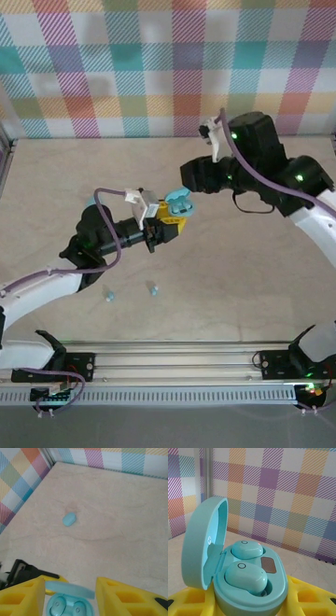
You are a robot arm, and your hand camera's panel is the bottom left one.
the case at (x=69, y=606) distance (gripper tips): 8.3 cm
